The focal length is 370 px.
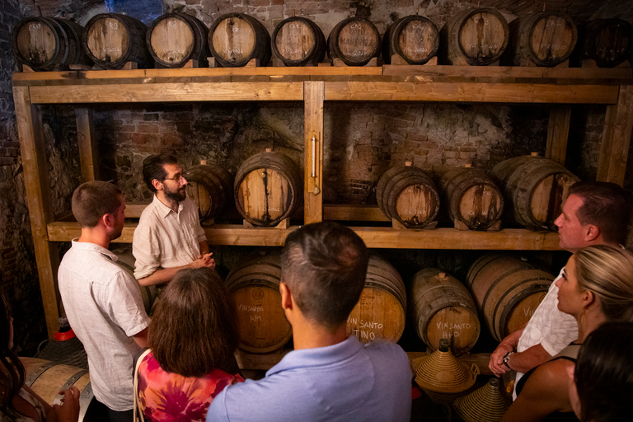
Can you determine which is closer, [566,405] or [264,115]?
[566,405]

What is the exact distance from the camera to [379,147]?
14.9ft

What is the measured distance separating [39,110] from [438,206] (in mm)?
3883

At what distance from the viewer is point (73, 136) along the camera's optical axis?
4656mm

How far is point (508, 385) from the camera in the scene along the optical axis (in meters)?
2.48

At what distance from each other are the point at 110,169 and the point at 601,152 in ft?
18.0

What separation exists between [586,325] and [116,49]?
12.8ft

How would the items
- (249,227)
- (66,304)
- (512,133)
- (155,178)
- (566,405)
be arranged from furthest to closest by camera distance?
(512,133) > (249,227) > (155,178) > (66,304) > (566,405)

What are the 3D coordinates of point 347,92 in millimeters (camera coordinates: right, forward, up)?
(265, 3125, 1012)

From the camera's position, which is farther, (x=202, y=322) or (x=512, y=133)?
(x=512, y=133)

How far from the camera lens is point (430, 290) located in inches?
135

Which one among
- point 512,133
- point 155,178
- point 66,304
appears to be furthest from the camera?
point 512,133

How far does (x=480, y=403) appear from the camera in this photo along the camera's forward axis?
253 centimetres

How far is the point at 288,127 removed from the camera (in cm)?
452

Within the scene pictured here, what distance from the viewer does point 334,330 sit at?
111 cm

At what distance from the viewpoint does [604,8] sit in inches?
152

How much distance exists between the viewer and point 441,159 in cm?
454

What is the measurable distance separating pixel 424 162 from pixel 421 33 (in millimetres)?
1760

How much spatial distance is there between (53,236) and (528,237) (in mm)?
4533

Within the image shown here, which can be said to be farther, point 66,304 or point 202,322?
point 66,304

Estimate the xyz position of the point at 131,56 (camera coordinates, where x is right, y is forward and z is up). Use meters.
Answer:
(-1.66, 3.28, 1.39)

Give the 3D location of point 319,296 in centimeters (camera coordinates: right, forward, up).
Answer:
(1, 108, -25)

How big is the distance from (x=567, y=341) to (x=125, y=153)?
491 cm
